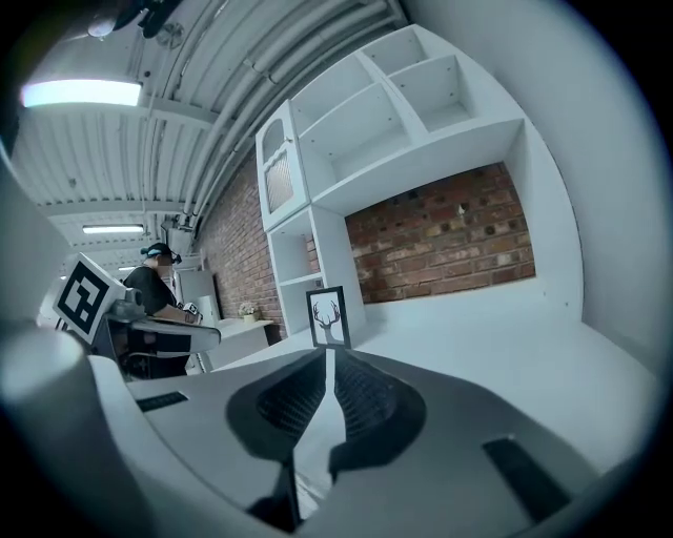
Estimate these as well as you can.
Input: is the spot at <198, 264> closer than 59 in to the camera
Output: Nope.
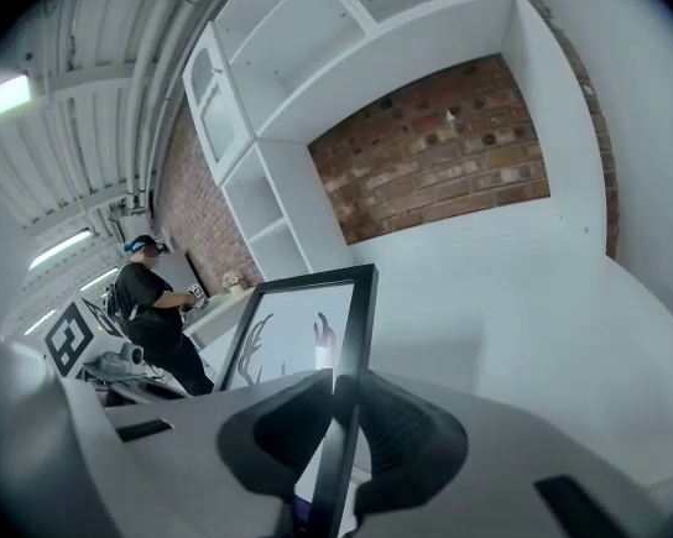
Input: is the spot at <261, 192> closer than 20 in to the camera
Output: Nope.
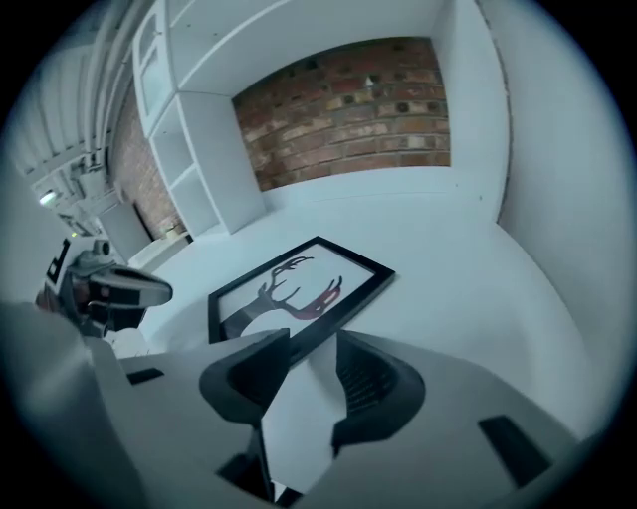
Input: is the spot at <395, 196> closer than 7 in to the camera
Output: Nope.
